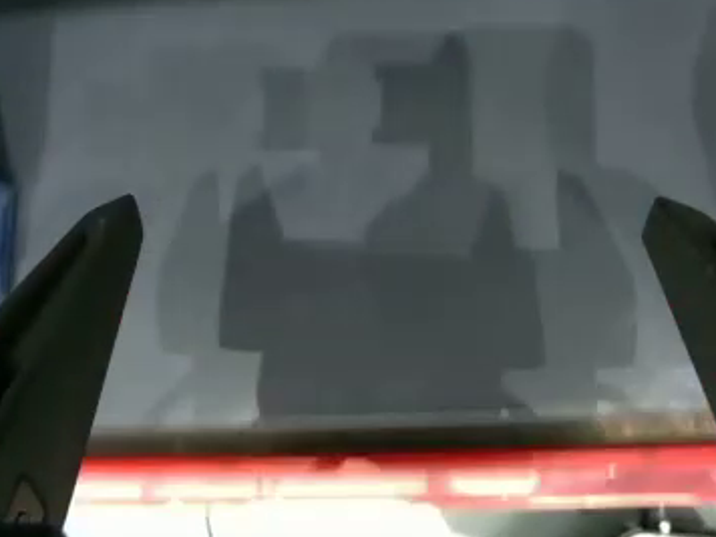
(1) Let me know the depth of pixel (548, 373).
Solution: 18.2 cm.
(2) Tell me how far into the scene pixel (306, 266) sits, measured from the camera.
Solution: 19.3 cm.
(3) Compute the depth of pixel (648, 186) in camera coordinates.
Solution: 18.9 cm.
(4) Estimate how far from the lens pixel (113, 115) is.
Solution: 20.6 cm.
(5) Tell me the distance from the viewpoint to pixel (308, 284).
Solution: 19.2 cm.
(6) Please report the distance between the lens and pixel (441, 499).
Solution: 18.3 cm.
